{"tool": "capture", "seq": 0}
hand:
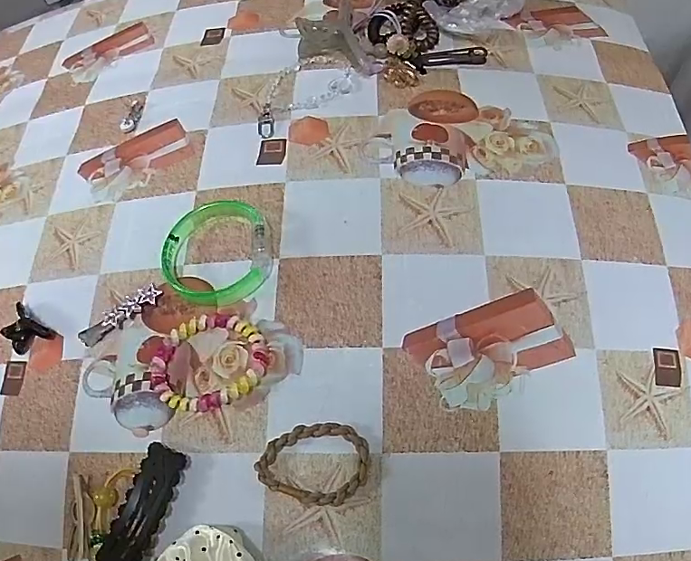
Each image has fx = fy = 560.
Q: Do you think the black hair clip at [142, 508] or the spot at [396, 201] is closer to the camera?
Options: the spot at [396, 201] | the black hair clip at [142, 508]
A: the black hair clip at [142, 508]
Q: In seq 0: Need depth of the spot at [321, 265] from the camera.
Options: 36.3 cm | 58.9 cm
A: 36.3 cm
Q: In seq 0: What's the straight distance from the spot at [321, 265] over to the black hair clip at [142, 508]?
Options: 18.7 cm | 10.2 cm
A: 18.7 cm
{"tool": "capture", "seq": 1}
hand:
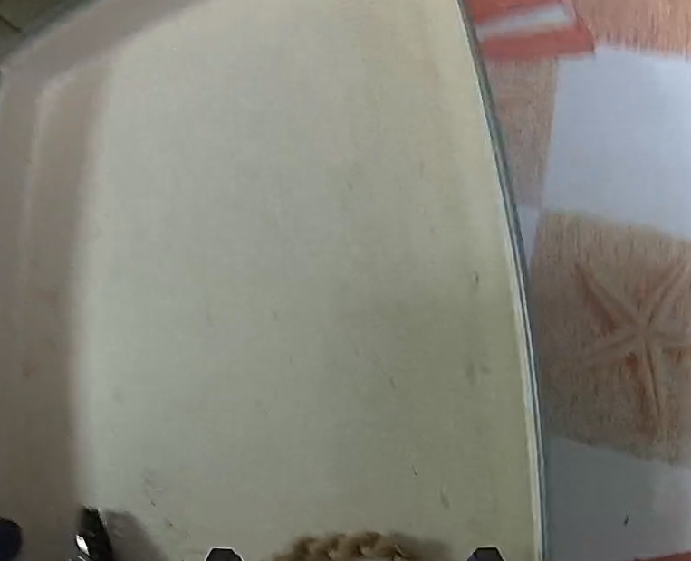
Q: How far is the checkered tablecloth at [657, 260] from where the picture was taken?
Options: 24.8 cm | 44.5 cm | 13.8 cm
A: 13.8 cm
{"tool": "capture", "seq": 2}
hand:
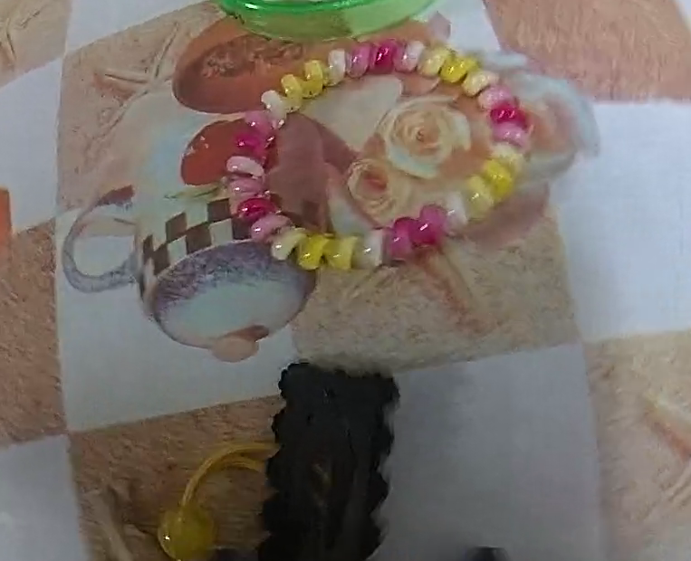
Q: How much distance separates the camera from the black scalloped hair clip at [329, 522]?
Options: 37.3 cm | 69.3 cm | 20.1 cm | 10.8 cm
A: 10.8 cm
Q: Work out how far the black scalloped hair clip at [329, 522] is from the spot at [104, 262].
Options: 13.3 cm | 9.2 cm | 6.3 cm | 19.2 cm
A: 9.2 cm
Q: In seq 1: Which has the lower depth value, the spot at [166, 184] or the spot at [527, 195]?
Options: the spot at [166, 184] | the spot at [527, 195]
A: the spot at [527, 195]
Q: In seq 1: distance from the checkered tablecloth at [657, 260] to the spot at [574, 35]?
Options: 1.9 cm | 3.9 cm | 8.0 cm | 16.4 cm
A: 8.0 cm
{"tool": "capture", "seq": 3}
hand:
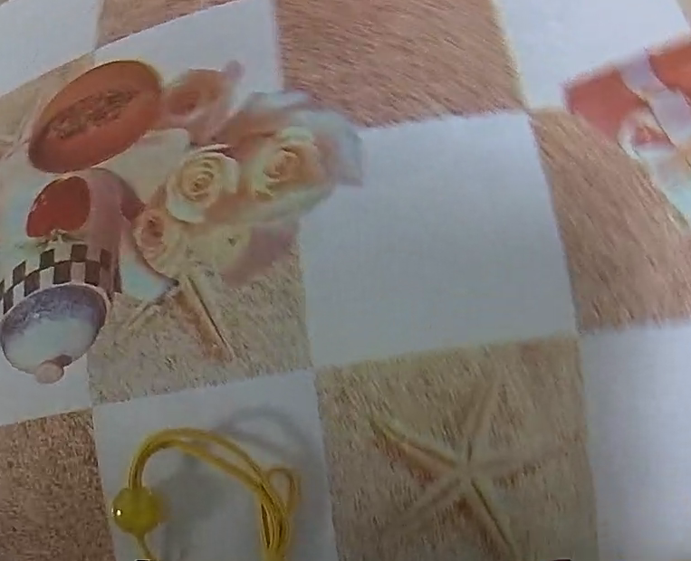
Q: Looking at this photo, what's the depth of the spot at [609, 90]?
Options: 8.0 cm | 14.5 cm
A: 14.5 cm
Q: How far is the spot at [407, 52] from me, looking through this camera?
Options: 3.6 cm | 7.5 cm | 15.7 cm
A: 15.7 cm
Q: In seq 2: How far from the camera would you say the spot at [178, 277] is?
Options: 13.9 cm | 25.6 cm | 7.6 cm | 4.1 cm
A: 13.9 cm
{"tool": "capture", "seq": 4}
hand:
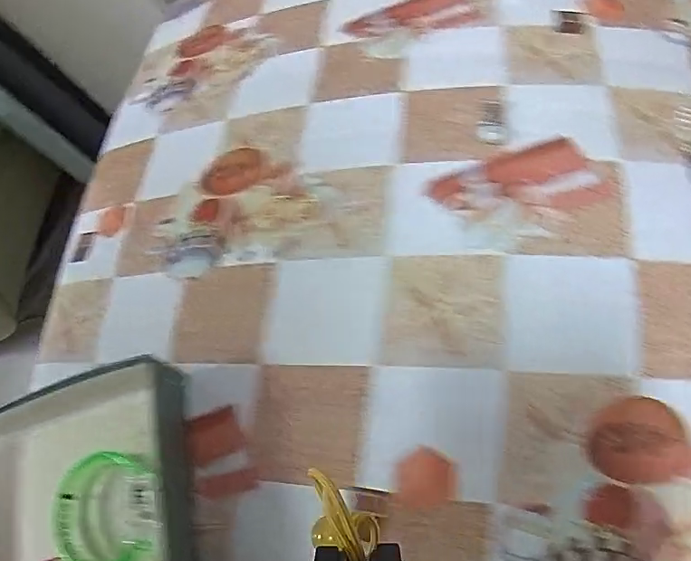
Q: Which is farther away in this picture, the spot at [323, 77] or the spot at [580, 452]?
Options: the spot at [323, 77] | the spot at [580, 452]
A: the spot at [323, 77]
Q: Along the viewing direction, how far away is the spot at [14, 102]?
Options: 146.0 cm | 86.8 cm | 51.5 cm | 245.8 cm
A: 86.8 cm
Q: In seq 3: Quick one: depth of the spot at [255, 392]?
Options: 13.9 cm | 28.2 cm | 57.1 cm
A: 13.9 cm
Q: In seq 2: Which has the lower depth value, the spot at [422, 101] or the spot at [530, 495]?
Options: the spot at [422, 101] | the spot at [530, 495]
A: the spot at [530, 495]
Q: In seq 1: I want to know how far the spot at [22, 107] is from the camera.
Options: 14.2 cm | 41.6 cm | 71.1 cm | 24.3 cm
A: 24.3 cm
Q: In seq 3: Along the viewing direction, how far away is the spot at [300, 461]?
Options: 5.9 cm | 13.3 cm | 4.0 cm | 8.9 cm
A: 13.3 cm
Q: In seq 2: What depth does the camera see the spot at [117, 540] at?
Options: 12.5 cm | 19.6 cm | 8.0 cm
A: 12.5 cm
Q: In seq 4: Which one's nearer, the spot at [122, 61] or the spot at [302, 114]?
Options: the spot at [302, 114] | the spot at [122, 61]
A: the spot at [302, 114]
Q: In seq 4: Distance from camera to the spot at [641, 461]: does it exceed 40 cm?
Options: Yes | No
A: No
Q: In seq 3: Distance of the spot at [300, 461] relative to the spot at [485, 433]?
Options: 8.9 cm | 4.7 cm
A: 4.7 cm
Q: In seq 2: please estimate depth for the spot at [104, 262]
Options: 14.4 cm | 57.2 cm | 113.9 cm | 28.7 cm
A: 14.4 cm
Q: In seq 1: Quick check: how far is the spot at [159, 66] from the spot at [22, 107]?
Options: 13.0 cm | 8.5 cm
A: 8.5 cm
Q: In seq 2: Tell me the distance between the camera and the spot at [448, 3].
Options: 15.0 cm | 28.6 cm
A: 15.0 cm
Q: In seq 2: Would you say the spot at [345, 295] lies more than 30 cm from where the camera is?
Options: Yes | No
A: No
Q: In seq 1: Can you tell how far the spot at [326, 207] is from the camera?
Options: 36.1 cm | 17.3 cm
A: 17.3 cm
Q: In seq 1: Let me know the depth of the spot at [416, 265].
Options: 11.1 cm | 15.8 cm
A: 15.8 cm
